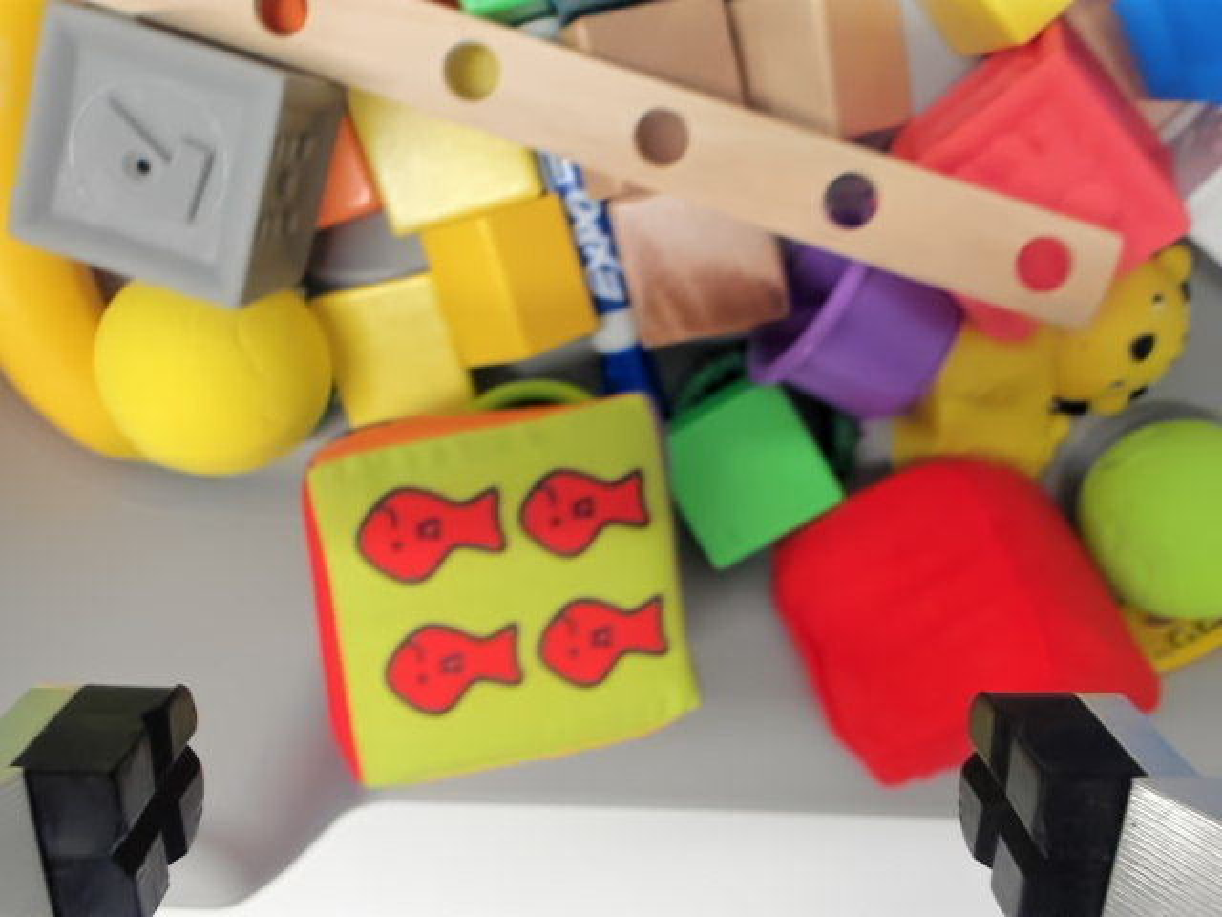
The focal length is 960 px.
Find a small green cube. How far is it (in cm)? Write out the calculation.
Pixel: (753, 478)
Endpoints: (703, 402), (782, 535)
Size in pixels = √((782 − 703)² + (535 − 402)²) = 155 px
Actual size ≈ 4.7 cm
Depth = focal length × actual size ÷ size in pixels = 960 × 4.7 ÷ 155 = 29.1 cm
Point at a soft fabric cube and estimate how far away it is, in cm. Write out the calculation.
Pixel: (493, 549)
Endpoints: (319, 614), (674, 562)
Size in pixels = √((674 − 319)² + (614 − 562)²) = 359 px
Actual size ≈ 7.9 cm
Depth = focal length × actual size ÷ size in pixels = 960 × 7.9 ÷ 359 = 21.1 cm
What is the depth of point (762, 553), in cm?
32.1
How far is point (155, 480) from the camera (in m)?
0.306
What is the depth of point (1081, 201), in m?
0.238
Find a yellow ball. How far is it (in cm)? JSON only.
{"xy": [214, 390], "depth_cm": 25.3}
